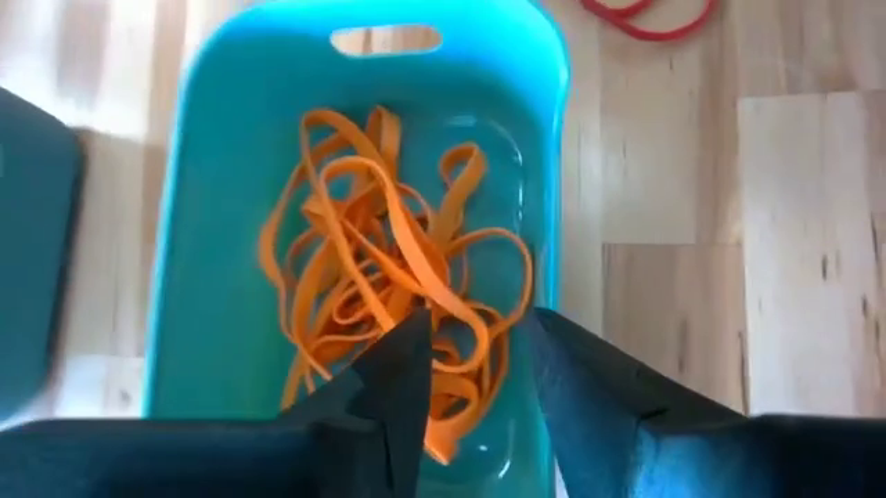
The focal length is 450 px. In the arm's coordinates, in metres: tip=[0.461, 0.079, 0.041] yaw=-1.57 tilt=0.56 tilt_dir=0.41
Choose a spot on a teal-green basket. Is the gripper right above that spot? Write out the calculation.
Teal-green basket: at (209, 235)
Spot straight below the gripper: (505, 329)
Error right in the picture ≈ -0.081 m
Error up in the picture ≈ 0.027 m
Picture right, in the arm's axes = (cos(yaw), sin(yaw)) = (cos(-1.57), sin(-1.57)) = (0.001, -1.000)
Picture up, in the arm's axes = (-sin(yaw), cos(yaw)) = (1.000, 0.001)
Move = error right * picture right + error up * picture up = -0.081 * (0.001, -1.000) + 0.027 * (1.000, 0.001) = (0.027, 0.081) m
New position = tip + move = (0.461, 0.079) + (0.027, 0.081) = (0.488, 0.160) m
Distance to move = sqrt(0.027^2 + 0.081^2) = 0.085 m
Lined up (within 0.02 m)? 0.085 >= 0.02, so no
